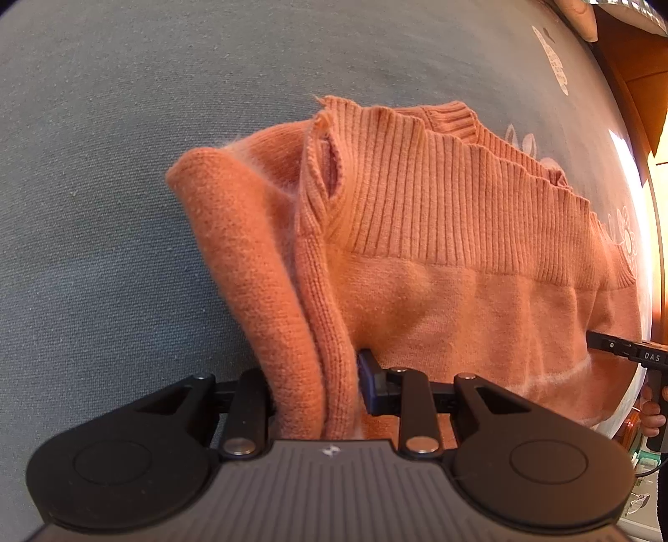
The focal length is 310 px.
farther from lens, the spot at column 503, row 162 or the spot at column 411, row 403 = The spot at column 503, row 162.
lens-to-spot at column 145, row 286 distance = 121 mm.
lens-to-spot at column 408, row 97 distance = 179 mm.
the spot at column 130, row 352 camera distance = 117 mm.
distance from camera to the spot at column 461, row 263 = 159 mm.
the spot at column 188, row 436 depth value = 60 mm.
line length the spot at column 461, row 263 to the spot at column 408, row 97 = 117 mm.
